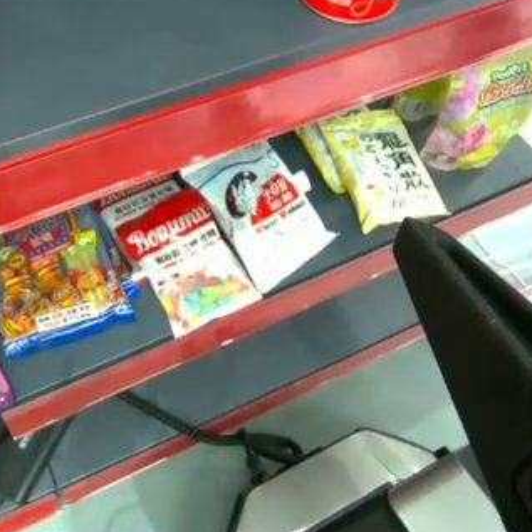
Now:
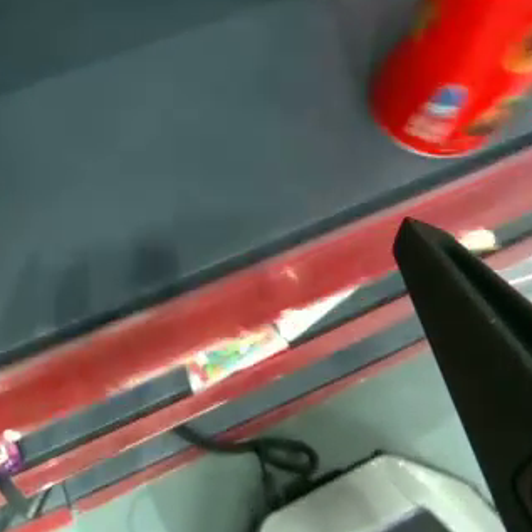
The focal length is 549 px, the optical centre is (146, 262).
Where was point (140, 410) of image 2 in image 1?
[124, 352]
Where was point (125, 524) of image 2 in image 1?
[109, 522]
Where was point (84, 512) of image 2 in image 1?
[73, 502]
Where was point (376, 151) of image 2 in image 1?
[304, 19]
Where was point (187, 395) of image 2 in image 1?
[167, 341]
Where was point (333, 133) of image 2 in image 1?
[270, 8]
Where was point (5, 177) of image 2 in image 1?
[8, 38]
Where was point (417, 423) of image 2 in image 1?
[398, 419]
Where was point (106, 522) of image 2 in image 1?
[93, 517]
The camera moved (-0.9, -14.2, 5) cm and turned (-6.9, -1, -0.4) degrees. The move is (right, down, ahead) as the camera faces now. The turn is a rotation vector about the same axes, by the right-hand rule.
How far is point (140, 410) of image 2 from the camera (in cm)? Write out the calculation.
Same point in image 1: (124, 352)
Lens distortion: small
Corrected for the turn = (124, 352) rotated by (6.9, 1, 0.4) degrees = (133, 285)
Shift in y = 285 − 410 = -125 px
Pixels from centre = 285 − 262 = 23 px
Depth = (focal length × move down − pixels from centre × move ahead) / shift = (549 × (-14.2) − 23 × 5) / (-125) = (-7795.8 − 115) / (-125) = -7910.8 / (-125) = 63.3 cm
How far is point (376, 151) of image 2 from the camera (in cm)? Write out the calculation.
Same point in image 1: (304, 19)
Lens distortion: small
Corrected for the turn = (304, 19) rotated by (6.9, 1, 0.4) degrees = (327, -65)
Shift in y = -65 − 151 = -216 px
Pixels from centre = -65 − 262 = -327 px
Depth = (focal length × move down − pixels from centre × move ahead) / shift = (549 × (-14.2) − (-327) × 5) / (-216) = (-7795.8 − (-1635)) / (-216) = -6160.8 / (-216) = 28.5 cm
